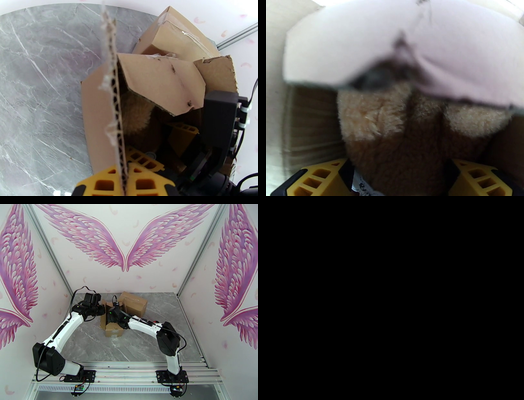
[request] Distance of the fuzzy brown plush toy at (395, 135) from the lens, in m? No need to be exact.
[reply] 0.07
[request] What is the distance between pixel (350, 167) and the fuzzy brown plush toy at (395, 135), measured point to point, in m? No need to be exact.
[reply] 0.04
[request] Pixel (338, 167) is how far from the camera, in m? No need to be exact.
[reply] 0.07
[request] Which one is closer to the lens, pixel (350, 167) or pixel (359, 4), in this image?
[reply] pixel (359, 4)
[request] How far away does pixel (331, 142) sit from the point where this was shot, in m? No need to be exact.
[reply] 0.09
